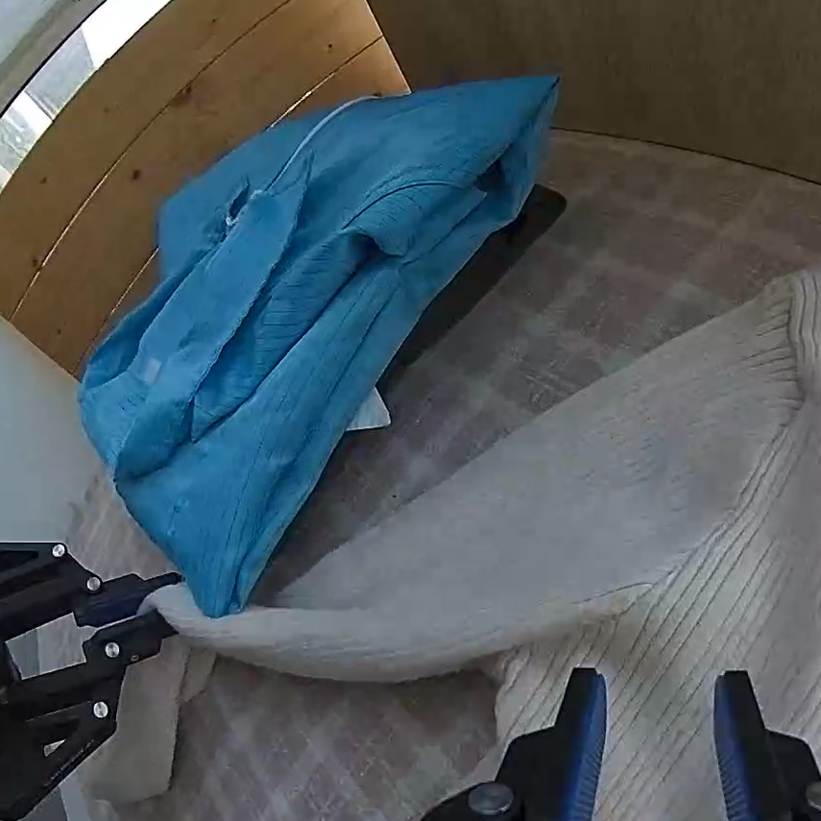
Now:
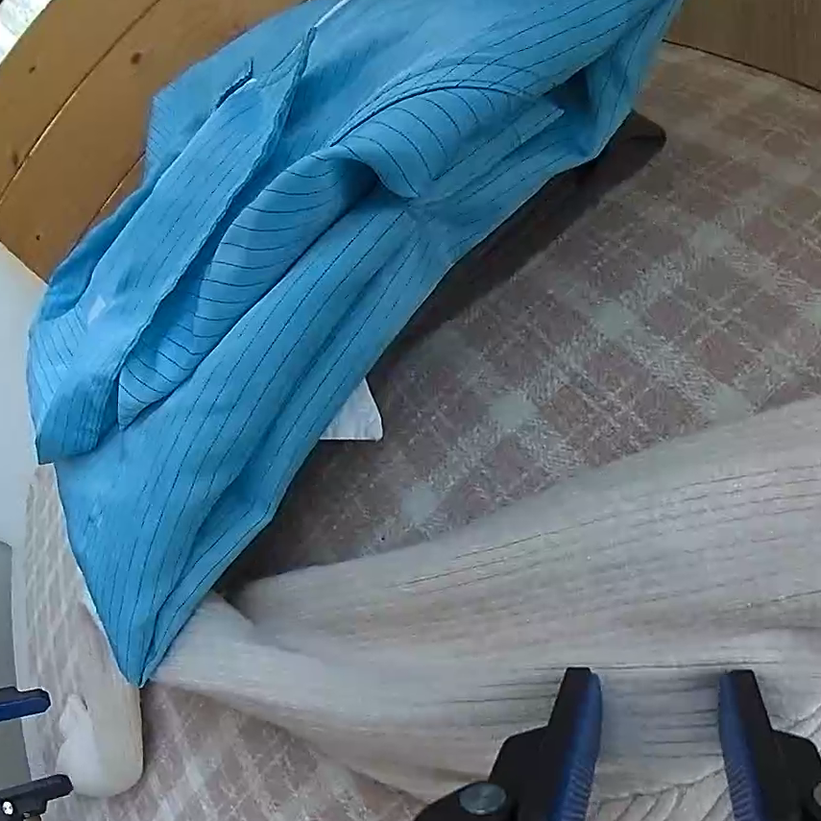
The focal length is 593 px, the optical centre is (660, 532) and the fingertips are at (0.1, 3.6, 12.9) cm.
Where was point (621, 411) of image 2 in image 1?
[551, 378]
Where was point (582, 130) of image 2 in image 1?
[503, 202]
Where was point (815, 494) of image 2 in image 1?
[683, 400]
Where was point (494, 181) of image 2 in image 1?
[449, 244]
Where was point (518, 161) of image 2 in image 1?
[463, 228]
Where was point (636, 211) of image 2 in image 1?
[548, 253]
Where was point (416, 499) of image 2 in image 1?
[417, 465]
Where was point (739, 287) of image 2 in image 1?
[622, 287]
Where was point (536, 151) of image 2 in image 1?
[474, 220]
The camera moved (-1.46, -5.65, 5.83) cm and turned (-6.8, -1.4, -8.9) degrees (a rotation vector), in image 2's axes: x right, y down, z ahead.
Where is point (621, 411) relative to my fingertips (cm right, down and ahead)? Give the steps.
Same point in image 1: (551, 378)
Lens distortion: small
Corrected for the turn = (551, 378) rotated by (6.8, 1.4, 8.9) degrees = (593, 286)
Parallax in y = 286 - 411 = -125 px
Pixels from centre = 286 - 532 = -246 px
Depth = (focal length * move down - pixels from centre * move ahead) / parallax = (593 * (-5.65) - (-246) * 5.83) / (-125) = (-3350.45 - (-1434.18)) / (-125) = -1916.27 / (-125) = 15.3 cm
Right of the camera = (x - centre x) * depth / focal length = (621 - 660) * 15.3 / 593 = -1.0 cm
Down from the camera = (y - centre y) * depth / focal length = (411 - 532) * 15.3 / 593 = -3.1 cm
Offset = (right, down, depth) - fingertips = (-1.0, -3.1, 15.3) - (0.1, 3.6, 12.9) = (-1.1, -6.7, 2.4) cm
Would closing now pinch that exact spot? no
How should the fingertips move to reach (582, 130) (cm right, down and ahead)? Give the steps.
Same point in image 1: (503, 202)
Lens distortion: large, but it mostly cancels out here
Corrected for the turn = (503, 202) rotated by (6.8, 1.4, 8.9) degrees = (569, 84)
Parallax in y = 84 - 130 = -46 px
Pixels from centre = 84 - 532 = -448 px
Depth = (focal length * move down - pixels from centre * move ahead) / parallax = (593 * (-5.65) - (-448) * 5.83) / (-46) = (-3350.45 - (-2611.84)) / (-46) = -738.61 / (-46) = 16.1 cm
Right of the camera ≈ -2.6 cm
Down from the camera ≈ -13.2 cm
Offset = (right, down, depth) - fingertips = (-2.6, -13.2, 16.1) - (0.1, 3.6, 12.9) = (-2.7, -16.8, 3.2) cm
Would closing now pinch that exact spot? no
